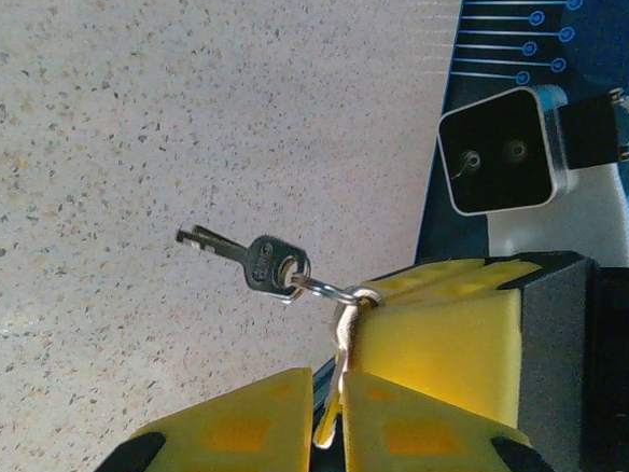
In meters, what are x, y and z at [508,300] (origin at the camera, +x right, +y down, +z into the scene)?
(0.044, 0.015, 0.094)

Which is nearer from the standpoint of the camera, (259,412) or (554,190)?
(259,412)

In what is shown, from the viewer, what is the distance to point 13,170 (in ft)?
0.475

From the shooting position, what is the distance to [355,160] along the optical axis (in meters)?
0.379

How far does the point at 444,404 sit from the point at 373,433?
0.053 feet

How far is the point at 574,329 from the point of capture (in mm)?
113

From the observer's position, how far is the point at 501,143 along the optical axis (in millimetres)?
152

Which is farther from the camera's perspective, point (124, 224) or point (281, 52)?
point (281, 52)

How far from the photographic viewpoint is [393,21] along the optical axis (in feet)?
1.231

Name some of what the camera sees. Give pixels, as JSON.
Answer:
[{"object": "pale cord", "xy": [340, 352]}]

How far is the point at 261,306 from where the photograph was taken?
0.302m

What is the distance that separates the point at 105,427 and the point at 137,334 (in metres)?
0.047

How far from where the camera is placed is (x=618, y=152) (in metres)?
0.135

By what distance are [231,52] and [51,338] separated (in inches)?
6.25

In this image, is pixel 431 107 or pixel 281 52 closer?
pixel 281 52

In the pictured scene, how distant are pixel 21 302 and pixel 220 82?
134 mm

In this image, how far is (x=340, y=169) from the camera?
0.358 metres

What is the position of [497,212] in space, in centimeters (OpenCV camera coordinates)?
(7.7, -1.0, 17.5)
